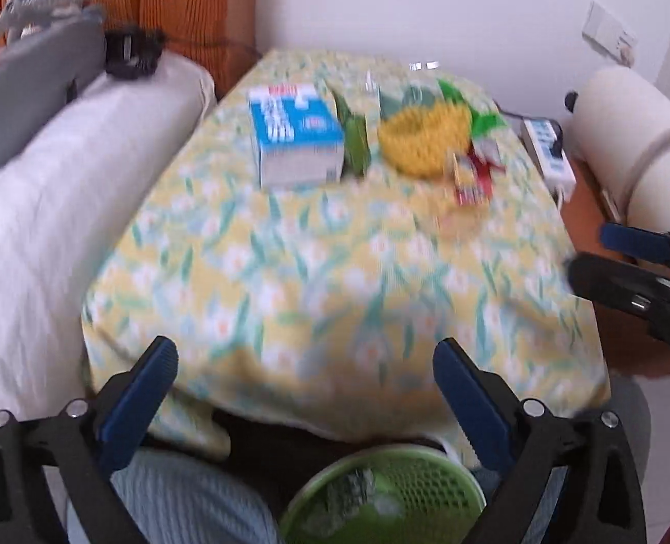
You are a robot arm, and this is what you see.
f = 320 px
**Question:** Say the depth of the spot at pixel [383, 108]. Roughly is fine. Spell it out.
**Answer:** Eleven inches.

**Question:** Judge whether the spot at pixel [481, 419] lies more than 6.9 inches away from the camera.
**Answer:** No.

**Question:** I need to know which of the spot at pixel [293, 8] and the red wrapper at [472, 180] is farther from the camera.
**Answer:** The spot at pixel [293, 8].

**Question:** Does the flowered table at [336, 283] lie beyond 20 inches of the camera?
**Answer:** No.

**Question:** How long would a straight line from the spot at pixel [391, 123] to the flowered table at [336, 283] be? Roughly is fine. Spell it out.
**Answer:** Six inches.

